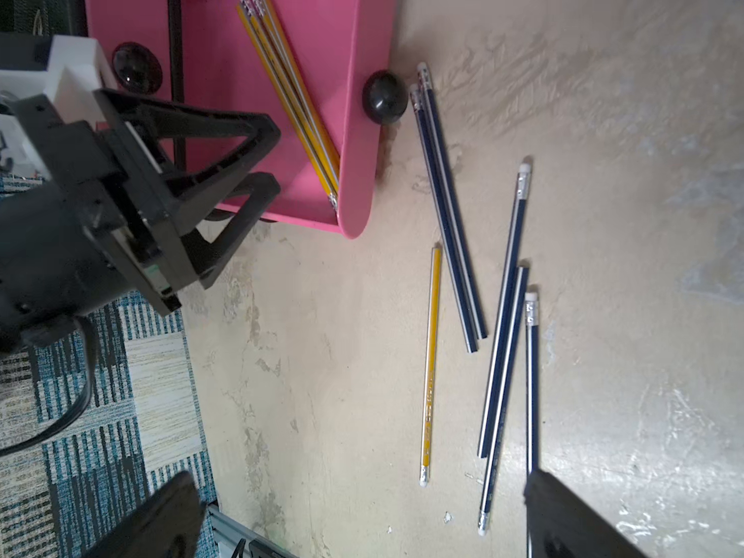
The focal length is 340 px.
According to the wrist camera, the yellow pencil seen at (436, 250) sits relative to the claw's center line at 0.2 cm up.
Depth-wise, along the approach, the black knob seen at (385, 92) lies in front of the fingers by 19.1 cm.
Relative to the jaws, the side-to-side position of the yellow pencil seen at (436, 250) is 5.5 cm right.
Depth aside, aligning with the black knob seen at (385, 92) needs a move of 1.4 cm right and 10.1 cm up.
The approach depth from the fingertips to the yellow pencil seen at (436, 250) is about 18.8 cm.
